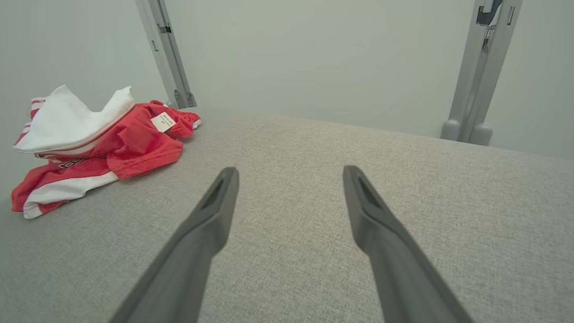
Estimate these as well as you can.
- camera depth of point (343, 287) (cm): 20.4
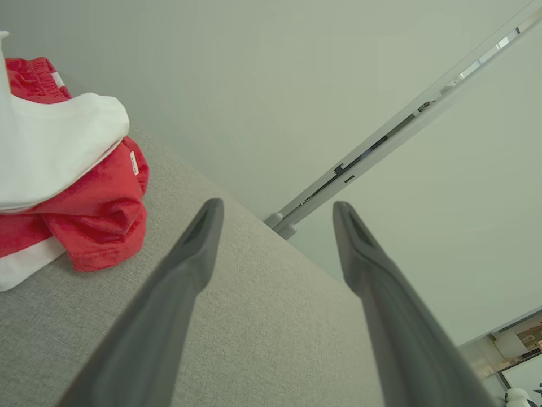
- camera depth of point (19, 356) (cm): 16.7
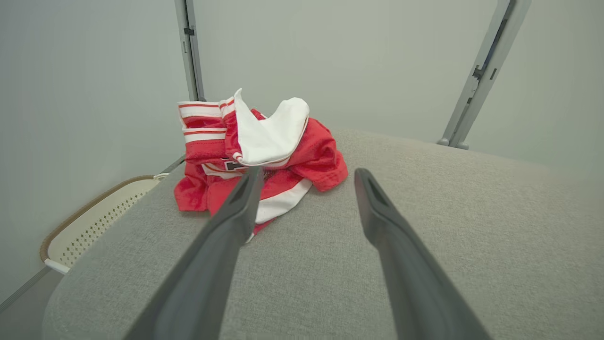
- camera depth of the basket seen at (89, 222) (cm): 52.5
